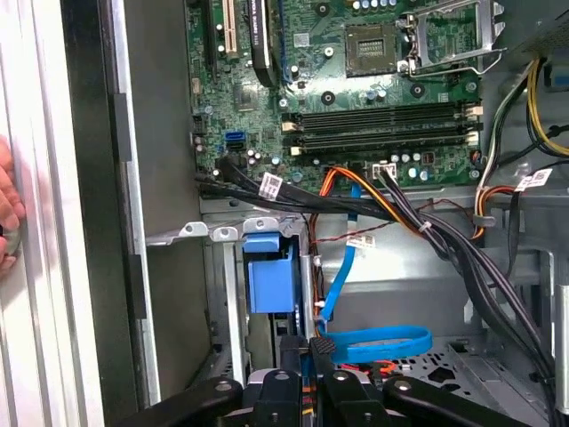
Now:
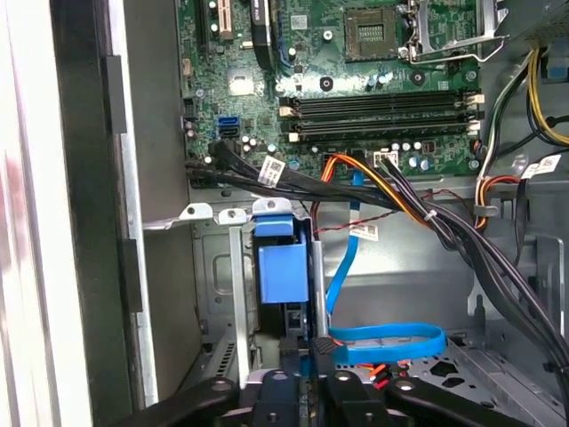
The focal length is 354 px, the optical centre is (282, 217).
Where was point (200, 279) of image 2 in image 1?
[210, 284]
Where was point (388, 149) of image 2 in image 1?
[387, 161]
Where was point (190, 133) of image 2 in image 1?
[199, 148]
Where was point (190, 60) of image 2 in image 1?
[199, 79]
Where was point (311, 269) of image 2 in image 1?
[300, 282]
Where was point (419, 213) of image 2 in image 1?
[413, 225]
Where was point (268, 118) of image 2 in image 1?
[272, 132]
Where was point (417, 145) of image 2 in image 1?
[416, 156]
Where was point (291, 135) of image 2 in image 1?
[293, 149]
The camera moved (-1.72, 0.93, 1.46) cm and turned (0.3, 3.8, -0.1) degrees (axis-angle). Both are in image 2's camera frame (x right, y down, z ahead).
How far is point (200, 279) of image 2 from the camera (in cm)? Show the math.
Same point in image 1: (210, 284)
Lens distortion: small
Corrected for the turn = (210, 284) rotated by (-0.3, -3.8, 0.1) degrees = (185, 287)
Disparity in x = 185 - 200 = -15 px
Pixels from centre = 185 - 282 = -97 px
Depth = (focal length * move right - pixels from centre * move ahead) / disparity = (354 * (-1.72) - (-97) * 1.46) / (-15) = (-608.88 - (-141.62)) / (-15) = -467.26 / (-15) = 31.2 cm
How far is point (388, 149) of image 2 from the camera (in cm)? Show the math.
Same point in image 1: (387, 161)
Lens distortion: small
Corrected for the turn = (387, 161) rotated by (-0.3, -3.8, 0.1) degrees = (362, 164)
Disparity in x = 362 - 388 = -26 px
Pixels from centre = 362 - 282 = 80 px
Depth = (focal length * move right - pixels from centre * move ahead) / disparity = (354 * (-1.72) - 80 * 1.46) / (-26) = (-608.88 - 116.8) / (-26) = -725.68 / (-26) = 27.9 cm
